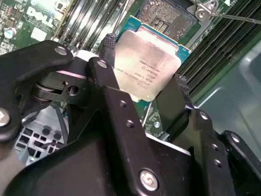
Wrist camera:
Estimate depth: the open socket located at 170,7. 8.0 inches
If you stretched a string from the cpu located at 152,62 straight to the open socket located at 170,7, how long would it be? 3.5 inches
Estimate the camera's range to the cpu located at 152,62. 5.6 inches
